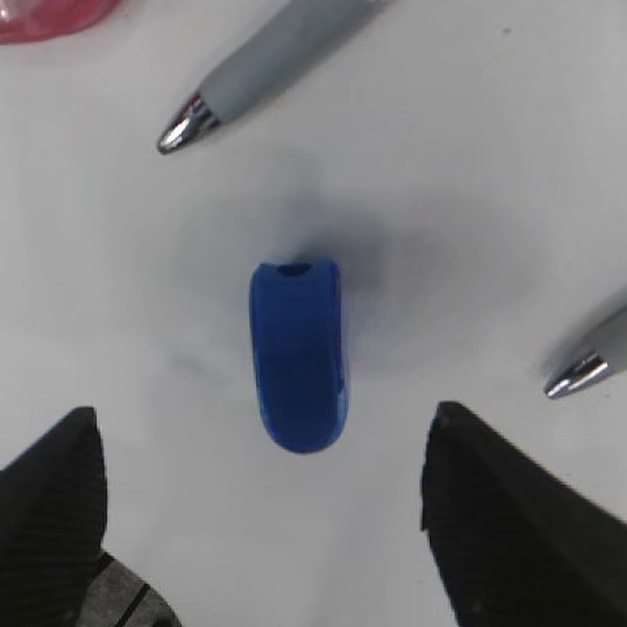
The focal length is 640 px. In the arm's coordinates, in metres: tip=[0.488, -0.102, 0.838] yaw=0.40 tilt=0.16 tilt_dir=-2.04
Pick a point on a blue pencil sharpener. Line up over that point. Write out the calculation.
Blue pencil sharpener: at (297, 354)
Going straight down, the gripper lands at: (268, 374)
Gap right in the picture ≈ 0.006 m
Gap up in the picture ≈ 0.004 m
Picture right, in the arm's axes = (cos(yaw), sin(yaw)) = (cos(0.40), sin(0.40)) = (0.921, 0.389)
Picture up, in the arm's axes = (-sin(yaw), cos(yaw)) = (-0.389, 0.921)
Move = gap right × picture right + gap up × picture up = 0.006 × (0.921, 0.389) + 0.004 × (-0.389, 0.921) = (0.004, 0.006) m
New position = tip + move = (0.488, -0.102) + (0.004, 0.006) = (0.492, -0.096) m
Distance to move = √(0.004² + 0.006²) = 0.007 m
Lined up before moving (within 0.02 m)? 0.007 < 0.02, so yes
